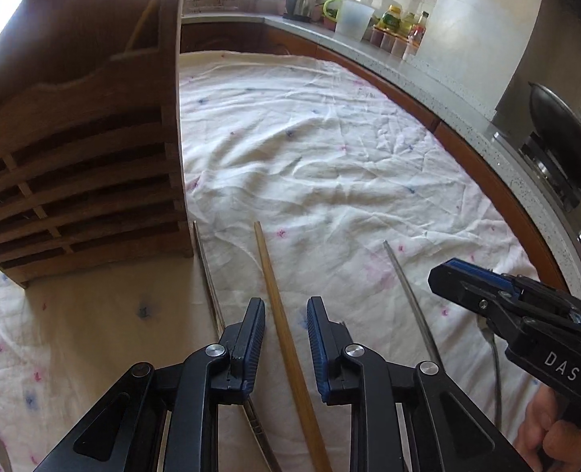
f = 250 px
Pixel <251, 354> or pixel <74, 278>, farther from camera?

pixel <74, 278>

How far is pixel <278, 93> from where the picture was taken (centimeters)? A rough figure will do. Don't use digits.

thirty centimetres

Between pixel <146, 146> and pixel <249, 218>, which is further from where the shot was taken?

pixel <249, 218>

